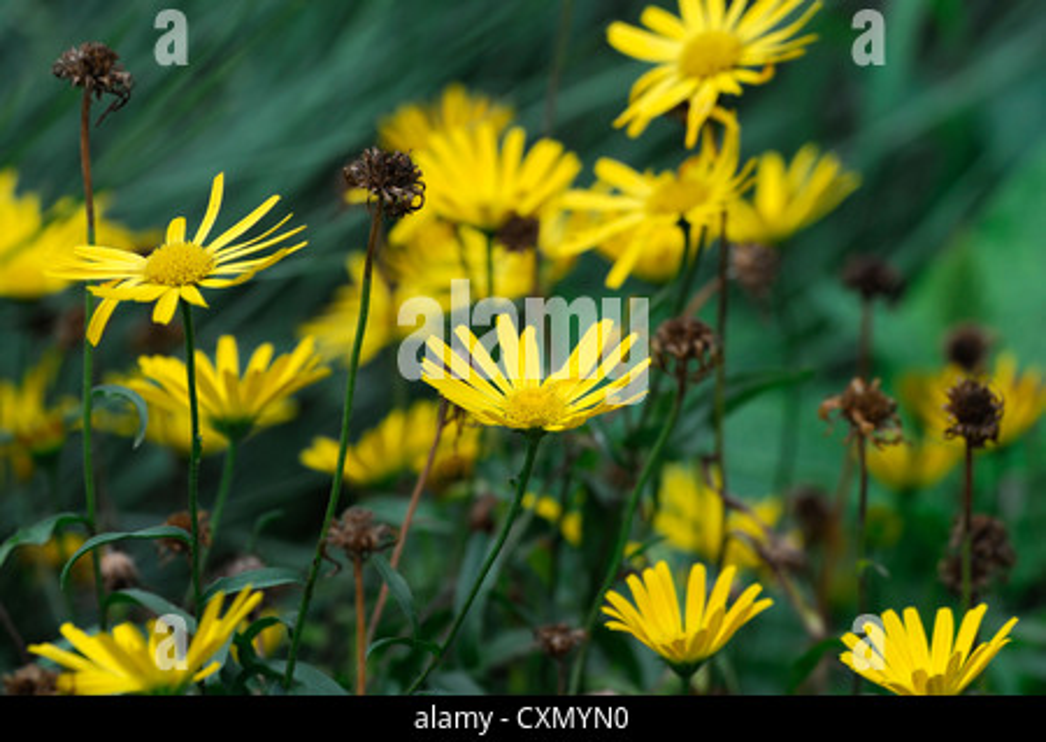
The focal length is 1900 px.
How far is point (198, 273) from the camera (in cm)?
38.8
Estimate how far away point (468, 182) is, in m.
0.513
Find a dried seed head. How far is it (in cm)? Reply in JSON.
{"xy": [979, 554], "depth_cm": 47.7}
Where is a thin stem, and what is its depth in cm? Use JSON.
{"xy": [89, 350], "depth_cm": 40.3}
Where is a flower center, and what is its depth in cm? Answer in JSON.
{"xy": [177, 264], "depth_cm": 39.1}
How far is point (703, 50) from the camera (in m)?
0.480
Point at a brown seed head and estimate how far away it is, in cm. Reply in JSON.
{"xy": [387, 180], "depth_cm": 38.4}
